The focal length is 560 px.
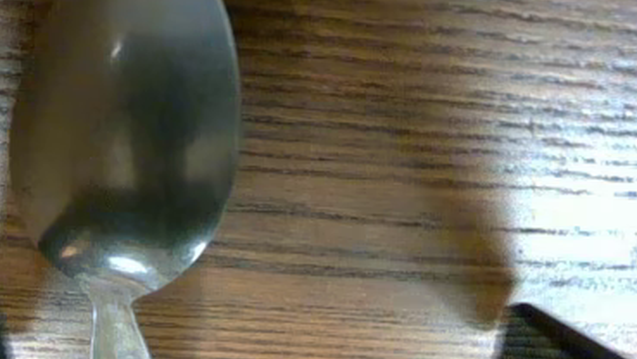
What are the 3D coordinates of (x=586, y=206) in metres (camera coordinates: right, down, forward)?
(0.040, 0.004, 0.091)

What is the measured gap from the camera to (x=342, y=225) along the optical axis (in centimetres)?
8.8

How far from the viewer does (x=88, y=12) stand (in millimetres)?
58

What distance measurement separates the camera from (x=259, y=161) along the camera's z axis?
0.263 ft

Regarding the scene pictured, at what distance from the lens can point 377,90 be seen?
0.076 m

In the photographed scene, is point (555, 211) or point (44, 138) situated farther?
point (555, 211)

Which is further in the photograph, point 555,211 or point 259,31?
point 555,211

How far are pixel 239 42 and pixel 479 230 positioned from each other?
0.158ft

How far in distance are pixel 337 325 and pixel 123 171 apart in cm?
5.4

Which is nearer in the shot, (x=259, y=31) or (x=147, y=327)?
(x=259, y=31)

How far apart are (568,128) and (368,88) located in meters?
0.030

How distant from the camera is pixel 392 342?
0.105 m

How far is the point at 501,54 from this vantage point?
2.94 inches

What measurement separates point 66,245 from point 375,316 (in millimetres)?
56

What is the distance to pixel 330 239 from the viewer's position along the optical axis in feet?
0.295

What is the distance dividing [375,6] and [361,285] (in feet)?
0.156

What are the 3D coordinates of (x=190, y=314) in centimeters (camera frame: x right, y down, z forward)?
(-2.2, 2.3, 9.7)

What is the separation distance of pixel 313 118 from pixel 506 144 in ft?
0.092

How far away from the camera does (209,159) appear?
0.064 m

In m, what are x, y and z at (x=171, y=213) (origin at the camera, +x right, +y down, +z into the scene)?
(-0.017, 0.004, 0.064)

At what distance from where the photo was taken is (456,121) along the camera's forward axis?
0.080 metres
